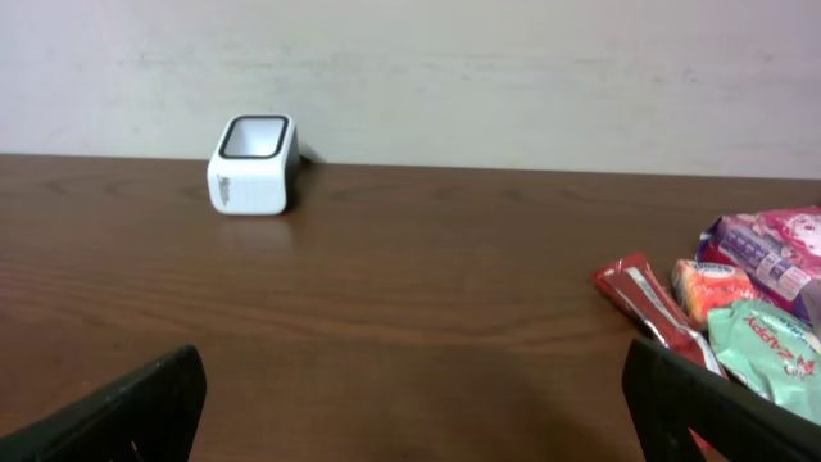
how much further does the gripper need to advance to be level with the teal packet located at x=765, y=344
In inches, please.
5.5 inches.

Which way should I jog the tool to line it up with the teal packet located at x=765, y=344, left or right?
Right.

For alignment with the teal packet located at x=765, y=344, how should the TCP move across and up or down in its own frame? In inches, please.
9.1 inches to the right, then 4.2 inches down.

